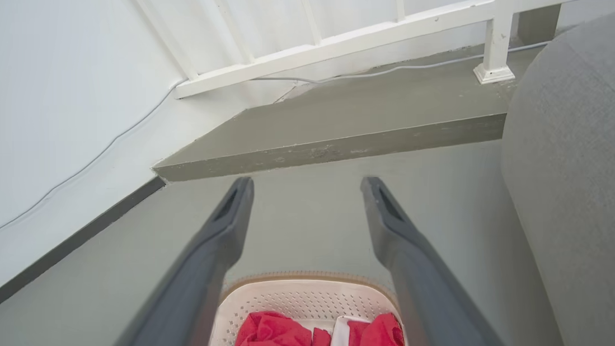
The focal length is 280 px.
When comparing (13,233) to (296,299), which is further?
(13,233)

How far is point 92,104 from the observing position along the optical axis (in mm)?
697

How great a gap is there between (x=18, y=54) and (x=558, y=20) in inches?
52.12

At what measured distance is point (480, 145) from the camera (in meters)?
0.610

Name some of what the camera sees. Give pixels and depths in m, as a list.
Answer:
- white wall [24,74]: 0.589 m
- laundry basket [304,298]: 0.422 m

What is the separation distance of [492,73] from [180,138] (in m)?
0.890

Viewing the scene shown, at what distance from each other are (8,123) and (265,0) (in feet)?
2.482

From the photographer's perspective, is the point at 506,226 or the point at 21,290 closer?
the point at 506,226

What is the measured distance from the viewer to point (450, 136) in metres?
0.617

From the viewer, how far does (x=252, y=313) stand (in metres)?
0.437

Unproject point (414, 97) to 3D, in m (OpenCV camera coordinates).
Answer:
(0.271, -0.191, 0.691)

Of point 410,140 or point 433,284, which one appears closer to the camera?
point 433,284

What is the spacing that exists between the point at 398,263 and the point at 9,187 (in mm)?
1009

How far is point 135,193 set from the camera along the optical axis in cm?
87.7

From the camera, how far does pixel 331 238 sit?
57.5cm

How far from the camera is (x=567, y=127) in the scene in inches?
10.31

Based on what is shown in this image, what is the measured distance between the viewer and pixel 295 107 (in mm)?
849

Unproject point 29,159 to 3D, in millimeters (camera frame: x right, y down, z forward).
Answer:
(-731, -35, 669)
